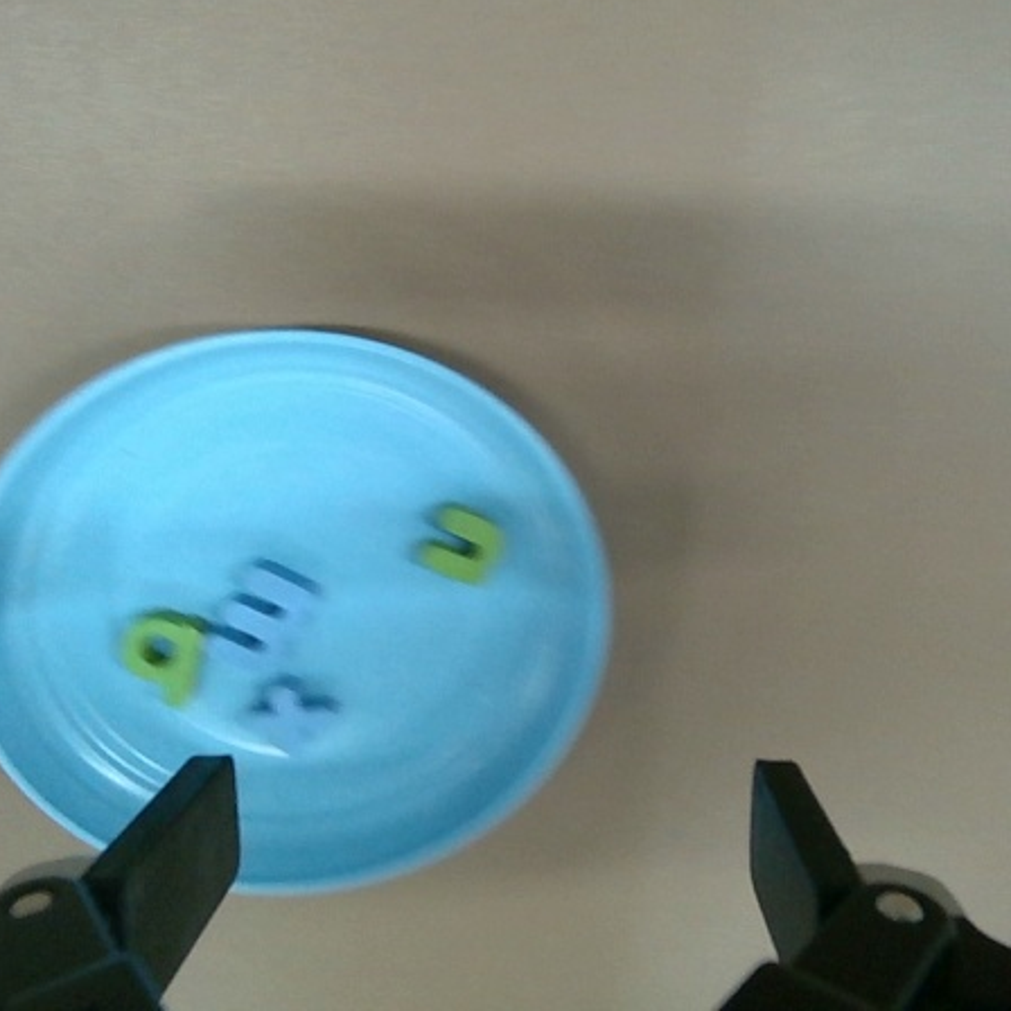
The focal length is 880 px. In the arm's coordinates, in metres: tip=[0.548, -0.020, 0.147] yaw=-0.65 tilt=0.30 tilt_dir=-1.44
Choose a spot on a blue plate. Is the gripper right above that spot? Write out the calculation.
Blue plate: pixel (287, 549)
Spot straight below the gripper: (428, 543)
Gap right in the image ≈ -0.047 m
Gap up in the image ≈ 0.001 m
Image right, in the arm's axes = (cos(yaw), sin(yaw)) = (cos(-0.65), sin(-0.65)) = (0.796, -0.605)
Image up, in the arm's axes = (-sin(yaw), cos(yaw)) = (0.605, 0.796)
Move = gap right * image right + gap up * image up = -0.047 * (0.796, -0.605) + 0.001 * (0.605, 0.796) = (-0.037, 0.029) m
New position = tip + move = (0.548, -0.020) + (-0.037, 0.029) = (0.511, 0.009) m
Length of the move = sqrt((-0.037)^2 + 0.029^2) = 0.047 m
Lined up (within 0.02 m)? 0.047 >= 0.02, so no
